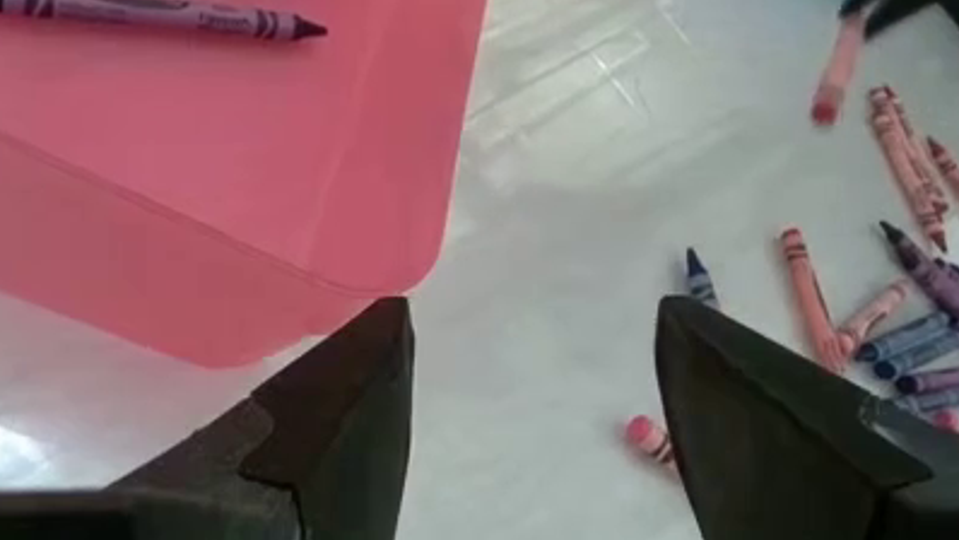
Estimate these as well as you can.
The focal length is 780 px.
How far sideways must you move the gripper to be aligned with the pink tray @ (179, 182)?
(A) right: 0.08m
(B) left: 0.08m
B
In this picture, the blue crayon @ (919, 329) is left of the gripper or right?
(A) right
(B) left
A
Need depth of the pink tray @ (179, 182) from the camera.
(A) 0.10m
(B) 0.20m
(C) 0.42m
B
